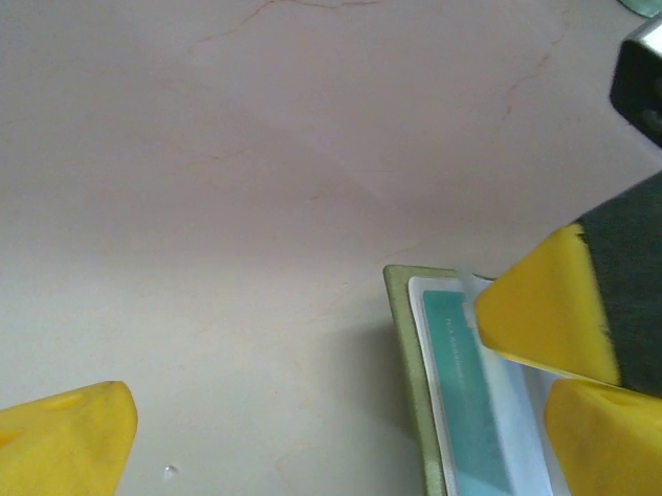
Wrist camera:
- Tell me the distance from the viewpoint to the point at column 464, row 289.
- The distance from the camera to the point at column 464, row 289 is 0.165 m.
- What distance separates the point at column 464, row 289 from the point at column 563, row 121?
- The distance separating the point at column 464, row 289 and the point at column 563, row 121 is roughly 0.169 m.
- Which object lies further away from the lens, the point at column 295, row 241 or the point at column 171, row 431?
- Of the point at column 295, row 241 and the point at column 171, row 431, the more distant from the viewpoint is the point at column 295, row 241.
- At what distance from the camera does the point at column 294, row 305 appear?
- Seen from the camera, the point at column 294, row 305 lies at a depth of 0.184 m.
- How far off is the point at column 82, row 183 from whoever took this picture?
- The point at column 82, row 183 appears at a camera distance of 0.181 m.
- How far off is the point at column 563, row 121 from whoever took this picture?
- From the lens, the point at column 563, row 121 is about 0.263 m away.
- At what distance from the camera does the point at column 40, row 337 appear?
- Relative to the camera, the point at column 40, row 337 sits at a depth of 0.157 m.
